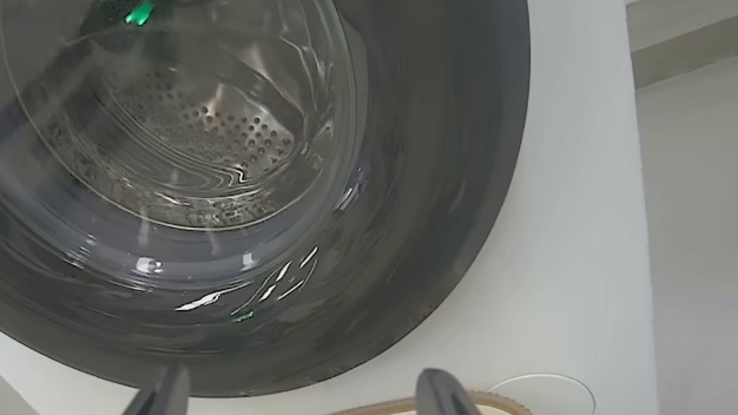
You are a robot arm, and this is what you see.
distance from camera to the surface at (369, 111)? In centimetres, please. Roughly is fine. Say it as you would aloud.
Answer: thirty-nine centimetres
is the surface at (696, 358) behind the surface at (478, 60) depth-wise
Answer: yes
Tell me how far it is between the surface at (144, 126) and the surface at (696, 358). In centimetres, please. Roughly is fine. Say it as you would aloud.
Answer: sixty centimetres
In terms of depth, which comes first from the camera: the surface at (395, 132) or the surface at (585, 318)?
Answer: the surface at (395, 132)
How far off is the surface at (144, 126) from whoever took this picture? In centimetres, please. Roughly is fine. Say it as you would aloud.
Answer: forty-six centimetres
